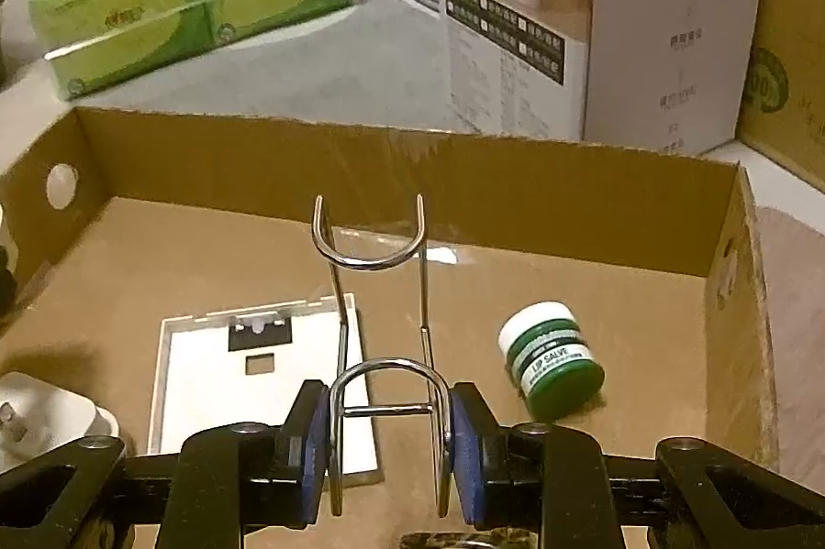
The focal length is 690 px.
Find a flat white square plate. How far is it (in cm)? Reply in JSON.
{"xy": [258, 380], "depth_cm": 27.2}
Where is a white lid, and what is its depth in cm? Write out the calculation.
Location: (536, 319)
Opposite edges: (499, 339), (566, 307)
Size in the image = sqrt((566 - 499)^2 + (339 - 307)^2) = 74 px
Real size: about 2.8 cm
Depth = focal length * real size / size in the image = 690 * 2.8 / 74 = 26.1 cm
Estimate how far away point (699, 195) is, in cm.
26.7
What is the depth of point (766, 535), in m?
0.062
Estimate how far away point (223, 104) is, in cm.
46.5
